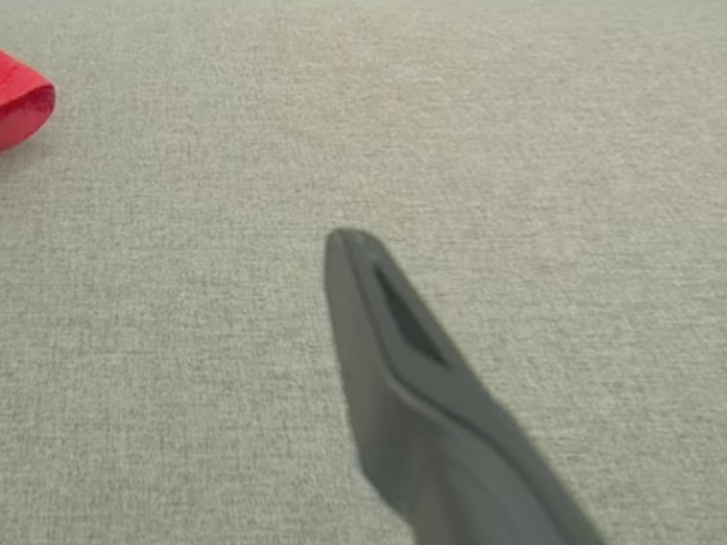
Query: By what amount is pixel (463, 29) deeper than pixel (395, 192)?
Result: 12.6 cm
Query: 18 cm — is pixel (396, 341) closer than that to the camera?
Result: Yes
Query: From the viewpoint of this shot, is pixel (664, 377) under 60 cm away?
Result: Yes
